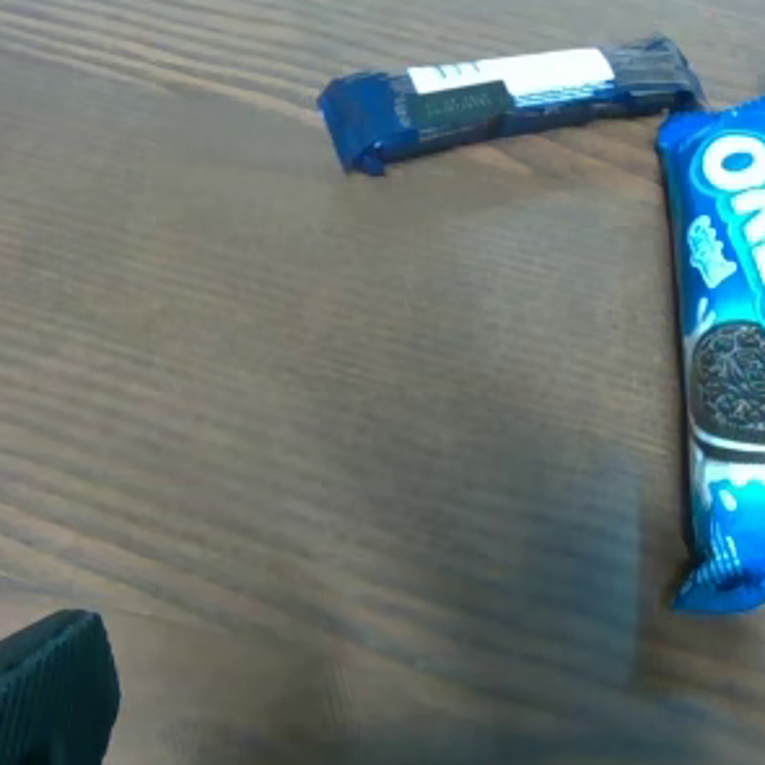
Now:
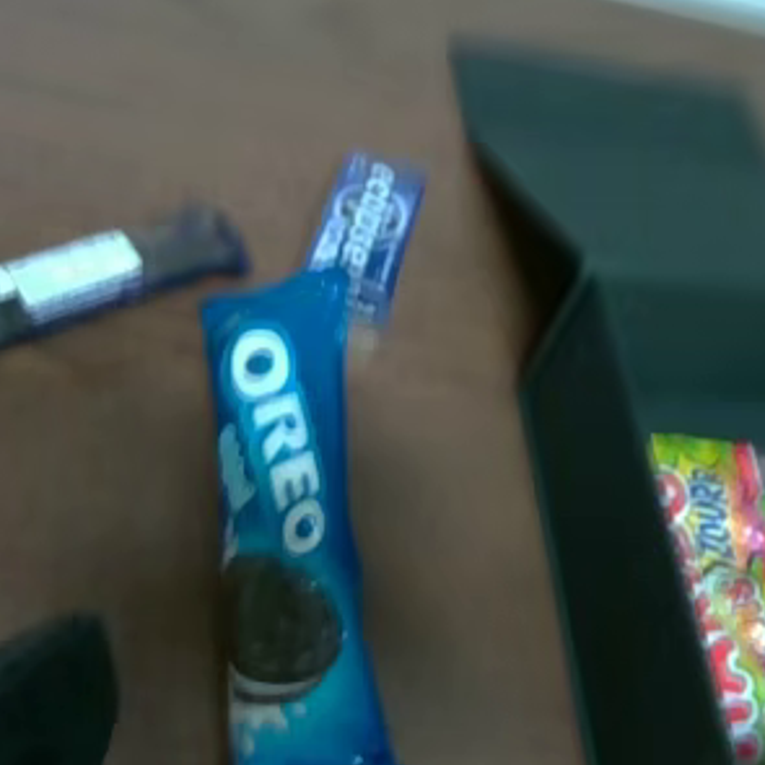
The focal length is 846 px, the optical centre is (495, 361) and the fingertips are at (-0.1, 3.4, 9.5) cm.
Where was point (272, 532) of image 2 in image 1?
[759, 304]
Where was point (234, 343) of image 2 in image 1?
[707, 147]
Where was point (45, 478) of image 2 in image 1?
[505, 254]
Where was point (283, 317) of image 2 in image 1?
[762, 127]
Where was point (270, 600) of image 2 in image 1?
[758, 363]
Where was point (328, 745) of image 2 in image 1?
out of view
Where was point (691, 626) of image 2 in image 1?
out of view
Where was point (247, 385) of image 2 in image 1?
[724, 180]
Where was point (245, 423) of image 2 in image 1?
[722, 211]
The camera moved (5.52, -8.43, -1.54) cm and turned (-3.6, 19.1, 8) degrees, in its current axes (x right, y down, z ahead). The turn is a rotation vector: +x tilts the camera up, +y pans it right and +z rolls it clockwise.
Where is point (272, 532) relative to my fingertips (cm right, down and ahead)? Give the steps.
Same point in image 1: (759, 304)
Lens distortion: small
With the camera's turn undone = (759, 304) rotated by (3.6, -19.1, -8) degrees = (457, 238)
Shift in y = 238 - 532 = -294 px
Pixels from centre = 238 - 361 = -123 px
Depth = (focal length * move down - pixels from centre * move ahead) / shift = (846 * (-8.43) - (-123) * (-1.54)) / (-294) = (-7131.78 - 189.42) / (-294) = -7321.2 / (-294) = 24.9 cm
Right of the camera = (x - centre x) * depth / focal length = (272 - 495) * 24.9 / 846 = -6.6 cm
Down from the camera = (y - centre y) * depth / focal length = (532 - 361) * 24.9 / 846 = 5.0 cm
From the fingertips = (right, down, depth) - fingertips = (-6.6, 5.0, 24.9) - (-0.1, 3.4, 9.5) = (-6.5, 1.6, 15.4) cm
Is that point where the fingertips would close? no
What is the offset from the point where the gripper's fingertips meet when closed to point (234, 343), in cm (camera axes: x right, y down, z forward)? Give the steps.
Same point in image 1: (707, 147)
Lens distortion: small
With the camera's turn undone = (707, 147) rotated by (3.6, -19.1, -8) degrees = (387, 86)
Shift in y = 86 - 343 = -257 px
Pixels from centre = 86 - 361 = -275 px
Depth = (focal length * move down - pixels from centre * move ahead) / shift = (846 * (-8.43) - (-275) * (-1.54)) / (-257) = (-7131.78 - 423.5) / (-257) = -7555.28 / (-257) = 29.4 cm
Right of the camera = (x - centre x) * depth / focal length = (234 - 495) * 29.4 / 846 = -9.1 cm
Down from the camera = (y - centre y) * depth / focal length = (343 - 361) * 29.4 / 846 = -0.6 cm
From the fingertips = (right, down, depth) - fingertips = (-9.1, -0.6, 29.4) - (-0.1, 3.4, 9.5) = (-9.0, -4.0, 19.9) cm
Is that point where the fingertips would close? no
